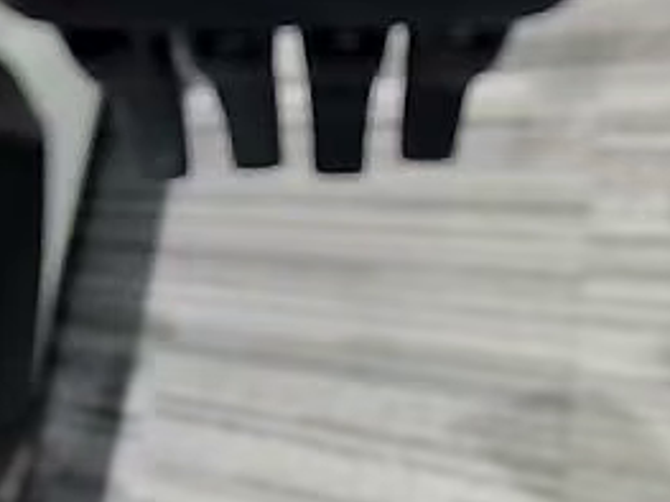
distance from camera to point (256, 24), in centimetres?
8.0 cm

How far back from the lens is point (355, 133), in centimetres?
14.5 cm

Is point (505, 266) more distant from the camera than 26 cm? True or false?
true

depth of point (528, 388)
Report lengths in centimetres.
62.3 cm

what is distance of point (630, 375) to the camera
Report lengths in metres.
0.593 m

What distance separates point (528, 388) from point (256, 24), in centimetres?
58.2 cm

